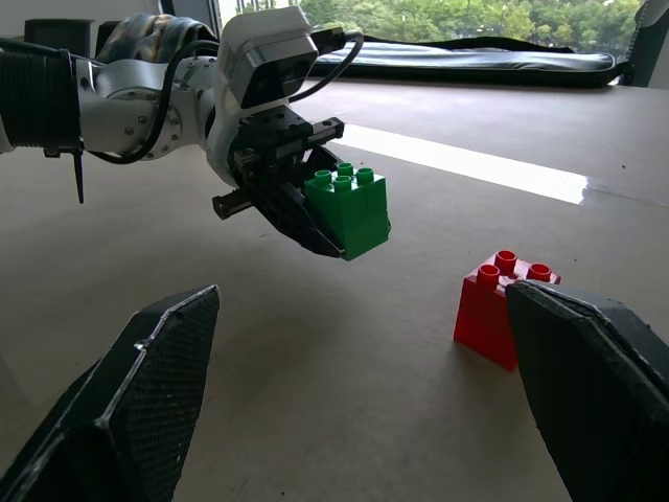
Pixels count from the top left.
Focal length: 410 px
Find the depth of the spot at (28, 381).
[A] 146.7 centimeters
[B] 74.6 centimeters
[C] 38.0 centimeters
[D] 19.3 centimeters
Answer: [D] 19.3 centimeters
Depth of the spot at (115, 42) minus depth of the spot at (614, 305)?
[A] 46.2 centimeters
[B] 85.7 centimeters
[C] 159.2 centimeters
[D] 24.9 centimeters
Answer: [B] 85.7 centimeters
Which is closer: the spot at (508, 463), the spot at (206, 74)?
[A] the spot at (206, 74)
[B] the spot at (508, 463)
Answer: [B] the spot at (508, 463)
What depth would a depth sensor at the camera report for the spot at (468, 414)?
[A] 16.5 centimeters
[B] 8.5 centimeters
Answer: [A] 16.5 centimeters
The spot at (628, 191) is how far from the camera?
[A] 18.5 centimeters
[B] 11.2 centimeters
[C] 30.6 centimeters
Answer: [C] 30.6 centimeters
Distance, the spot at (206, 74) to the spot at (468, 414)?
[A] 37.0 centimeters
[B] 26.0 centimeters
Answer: [B] 26.0 centimeters
